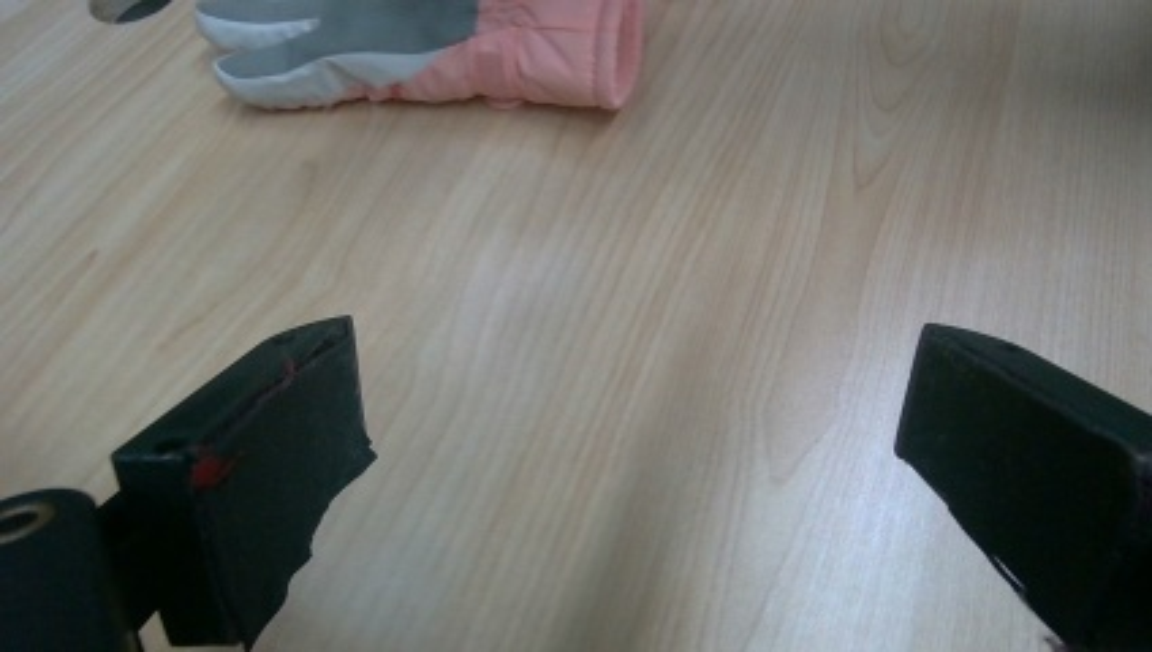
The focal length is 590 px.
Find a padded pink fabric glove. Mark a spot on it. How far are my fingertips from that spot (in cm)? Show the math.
Where the fingertips would meet: at (626, 365), depth ≈ 11.4 cm
Padded pink fabric glove: at (506, 50), depth ≈ 23.7 cm
Forward = object depth - fingertip depth = 23.7 - 11.4 = 12.3 cm
Right of the fingertips ≈ -3.8 cm
Down from the fingertips ≈ -11.9 cm
Straight-line distance = √(forward² + right² + down²) = √(12.3² + (-3.8)² + (-11.9)²) = 17.5 cm
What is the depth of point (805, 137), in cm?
25.2
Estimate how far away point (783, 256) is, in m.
0.226
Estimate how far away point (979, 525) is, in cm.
7.7
